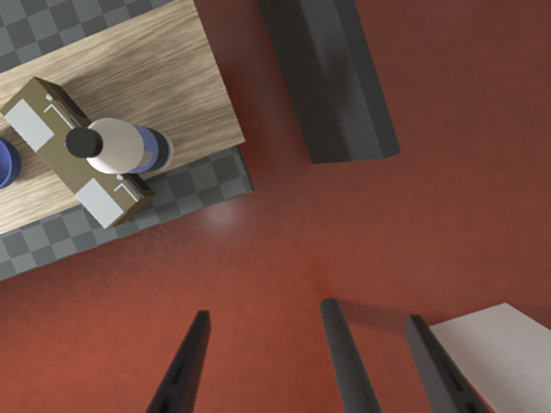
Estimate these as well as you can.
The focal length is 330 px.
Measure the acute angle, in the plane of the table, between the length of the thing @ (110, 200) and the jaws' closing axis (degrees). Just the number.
49

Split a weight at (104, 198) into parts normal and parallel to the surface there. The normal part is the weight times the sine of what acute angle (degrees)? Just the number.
90

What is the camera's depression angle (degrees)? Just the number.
83

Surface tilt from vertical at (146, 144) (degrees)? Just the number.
0

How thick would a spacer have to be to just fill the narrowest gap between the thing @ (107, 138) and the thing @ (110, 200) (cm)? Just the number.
1

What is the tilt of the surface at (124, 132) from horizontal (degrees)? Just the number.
63

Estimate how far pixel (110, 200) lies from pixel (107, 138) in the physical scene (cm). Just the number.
14

